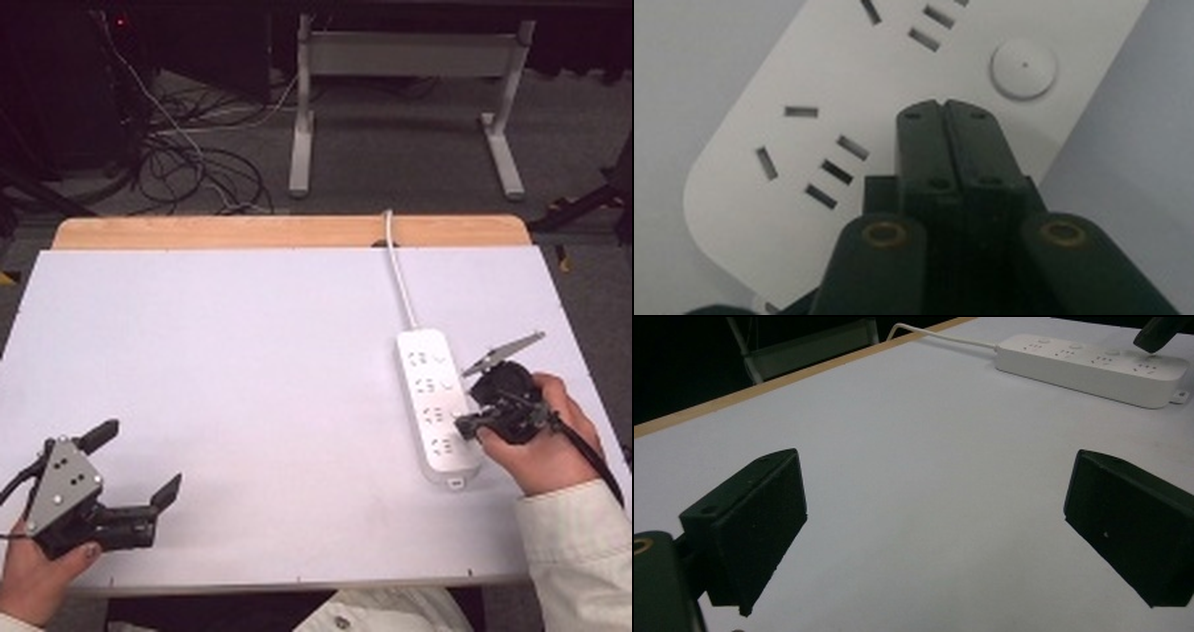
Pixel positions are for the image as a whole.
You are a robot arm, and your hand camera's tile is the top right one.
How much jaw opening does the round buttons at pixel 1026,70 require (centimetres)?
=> 1.4 cm.
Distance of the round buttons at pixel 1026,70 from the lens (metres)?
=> 0.119 m.
